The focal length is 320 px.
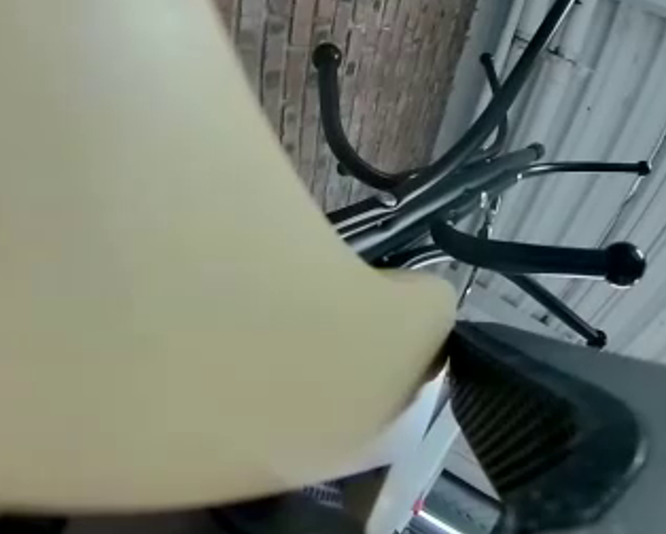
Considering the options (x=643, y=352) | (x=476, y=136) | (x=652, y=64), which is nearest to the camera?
(x=476, y=136)

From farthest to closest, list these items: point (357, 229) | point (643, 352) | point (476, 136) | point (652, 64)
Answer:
point (643, 352) → point (652, 64) → point (476, 136) → point (357, 229)

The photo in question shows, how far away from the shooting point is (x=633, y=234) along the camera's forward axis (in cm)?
117.8

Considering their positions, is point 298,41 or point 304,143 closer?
point 298,41

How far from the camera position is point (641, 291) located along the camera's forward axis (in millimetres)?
1290

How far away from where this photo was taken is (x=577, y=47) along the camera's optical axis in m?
0.70

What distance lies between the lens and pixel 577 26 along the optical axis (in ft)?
2.11

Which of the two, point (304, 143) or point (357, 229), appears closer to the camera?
point (357, 229)

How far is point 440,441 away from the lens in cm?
37.8

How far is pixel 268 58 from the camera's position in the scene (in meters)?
0.55

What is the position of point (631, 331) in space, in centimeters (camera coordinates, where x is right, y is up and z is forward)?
(168.1, -51.8, 144.6)

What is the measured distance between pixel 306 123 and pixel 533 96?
0.91 m

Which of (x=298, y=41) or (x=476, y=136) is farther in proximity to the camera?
(x=298, y=41)

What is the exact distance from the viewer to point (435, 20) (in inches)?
30.80

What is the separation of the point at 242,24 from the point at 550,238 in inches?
68.64

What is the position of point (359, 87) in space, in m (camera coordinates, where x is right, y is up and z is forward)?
(0.057, 0.478, 0.770)

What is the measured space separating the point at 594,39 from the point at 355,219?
5.166 ft

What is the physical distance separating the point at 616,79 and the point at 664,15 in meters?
0.36

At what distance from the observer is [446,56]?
95.7 cm

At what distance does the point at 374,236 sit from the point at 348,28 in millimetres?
693

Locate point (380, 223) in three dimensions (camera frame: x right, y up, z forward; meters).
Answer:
(0.025, 0.023, 0.170)

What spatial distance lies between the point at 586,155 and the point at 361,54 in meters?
1.23

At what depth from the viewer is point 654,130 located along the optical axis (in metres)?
0.87
